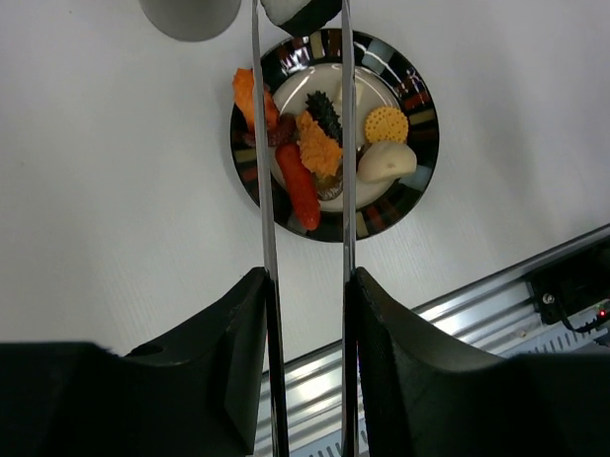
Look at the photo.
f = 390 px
[request] Let me know the depth of the grey lunch box seen at <188, 10>. In millimetres, please. Roughly is fine. Format: JSON
[reply] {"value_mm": 339}
[request] Which of the point at <70, 30> or the point at <587, 18> is the shorter distance from the camera? Format: JSON
[reply] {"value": "point at <70, 30>"}
[request] Less than 190 mm between the lens and the dark striped plate seen at <420, 138>? Format: JSON
[reply] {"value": false}
